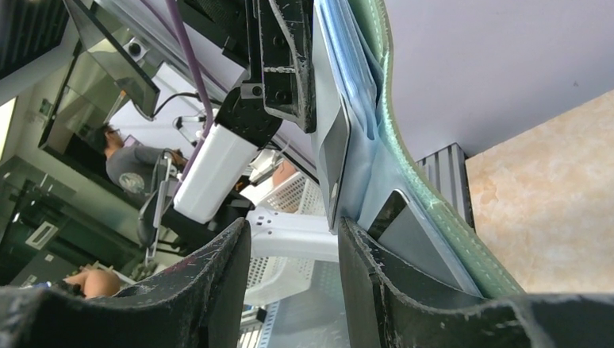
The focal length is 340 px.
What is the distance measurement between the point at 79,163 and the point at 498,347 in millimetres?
5615

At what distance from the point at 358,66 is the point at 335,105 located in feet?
0.045

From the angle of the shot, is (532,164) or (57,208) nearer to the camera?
(532,164)

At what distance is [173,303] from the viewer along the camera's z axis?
62 millimetres

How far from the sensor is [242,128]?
34.4cm

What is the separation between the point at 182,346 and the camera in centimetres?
6.1

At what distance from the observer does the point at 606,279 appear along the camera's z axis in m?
0.370

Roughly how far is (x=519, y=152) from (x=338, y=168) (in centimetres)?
55.5

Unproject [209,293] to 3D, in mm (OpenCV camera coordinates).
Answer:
(-23, 28, 79)

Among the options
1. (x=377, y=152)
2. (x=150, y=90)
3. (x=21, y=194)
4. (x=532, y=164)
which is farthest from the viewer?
(x=21, y=194)

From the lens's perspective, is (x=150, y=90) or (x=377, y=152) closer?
(x=377, y=152)

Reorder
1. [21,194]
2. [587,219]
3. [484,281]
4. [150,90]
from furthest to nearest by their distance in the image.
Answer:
[21,194] > [150,90] > [587,219] > [484,281]

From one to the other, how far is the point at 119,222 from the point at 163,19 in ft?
16.595

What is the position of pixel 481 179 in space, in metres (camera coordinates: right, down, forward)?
(0.300, 0.010, 0.591)

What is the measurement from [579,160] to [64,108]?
5277mm

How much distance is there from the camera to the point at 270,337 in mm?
757

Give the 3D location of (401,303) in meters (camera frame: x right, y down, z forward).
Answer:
(0.017, 0.023, 0.061)

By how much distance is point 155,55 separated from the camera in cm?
68.1

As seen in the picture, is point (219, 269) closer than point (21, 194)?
Yes

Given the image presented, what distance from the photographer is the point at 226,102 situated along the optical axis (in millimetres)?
320

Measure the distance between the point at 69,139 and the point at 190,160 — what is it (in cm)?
512.3

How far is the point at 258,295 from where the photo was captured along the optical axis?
0.758 meters

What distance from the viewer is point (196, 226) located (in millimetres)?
465
